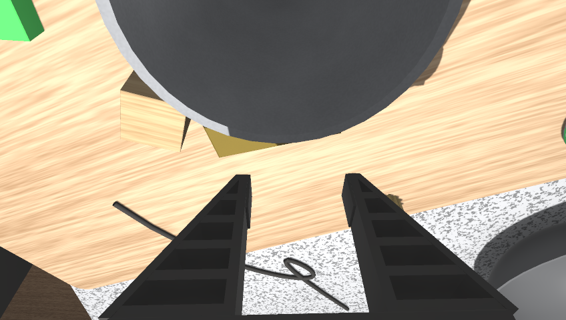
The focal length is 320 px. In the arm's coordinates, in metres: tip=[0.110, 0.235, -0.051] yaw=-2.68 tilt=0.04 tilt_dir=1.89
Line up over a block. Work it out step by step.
Block: at (19, 21)
Going straight down, the gripper lands at: (293, 123)
Gap right in the image ≈ -0.137 m
Gap up in the image ≈ 0.044 m
Image right, in the arm's axes = (cos(yaw), sin(yaw)) = (cos(-2.68), sin(-2.68)) = (-0.895, -0.445)
Image up, in the arm's axes = (-sin(yaw), cos(yaw)) = (0.445, -0.895)
Move = gap right · image right + gap up · image up = -0.137 · (-0.895, -0.445) + 0.044 · (0.445, -0.895) = (0.142, 0.022) m
Goal = tip + move = (0.110, 0.235) + (0.142, 0.022) = (0.252, 0.257) m
Distance to move = √(0.142² + 0.022²) = 0.144 m
Lined up to begin with (within 0.02 m)? 0.144 ≥ 0.02, so no
